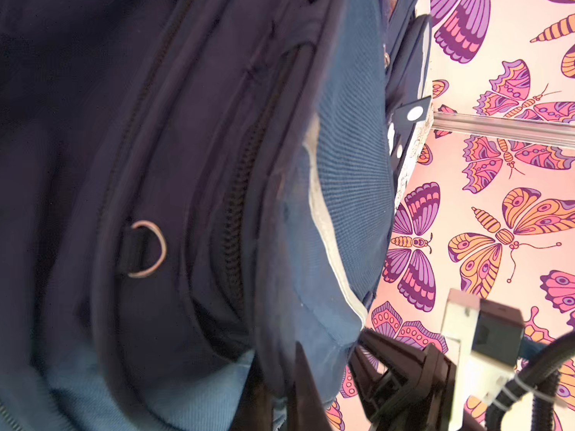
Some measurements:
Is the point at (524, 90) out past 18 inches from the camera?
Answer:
yes
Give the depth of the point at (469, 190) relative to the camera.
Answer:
Roughly 27.9 inches.
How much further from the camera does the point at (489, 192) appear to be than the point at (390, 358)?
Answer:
About 17.7 inches.
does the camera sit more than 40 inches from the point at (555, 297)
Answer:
no
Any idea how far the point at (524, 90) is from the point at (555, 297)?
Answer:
Best guess: 16.8 inches.
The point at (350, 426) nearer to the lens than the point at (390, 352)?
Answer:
no
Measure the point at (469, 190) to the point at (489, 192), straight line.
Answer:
Roughly 1.7 inches in a straight line.
